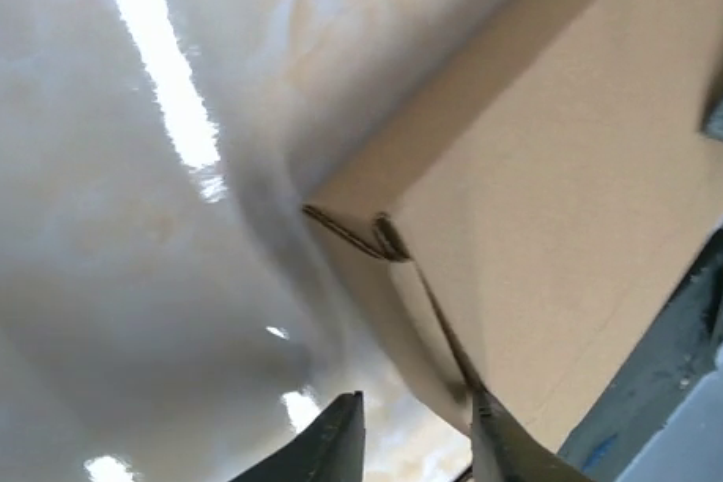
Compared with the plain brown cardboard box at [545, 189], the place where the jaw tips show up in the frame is lower.
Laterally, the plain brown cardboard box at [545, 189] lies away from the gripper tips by 2.8 cm to the right.
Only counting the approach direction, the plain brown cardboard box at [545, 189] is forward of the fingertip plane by 2.7 cm.
